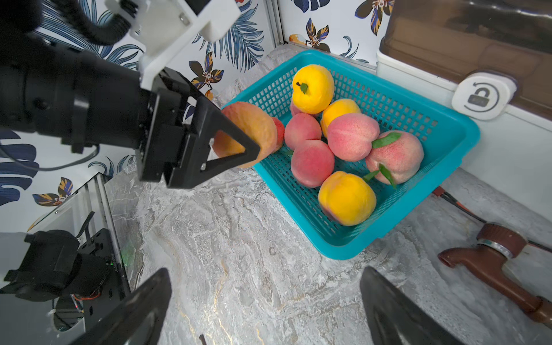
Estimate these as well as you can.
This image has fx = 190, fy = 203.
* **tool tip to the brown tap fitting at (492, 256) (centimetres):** 31.9
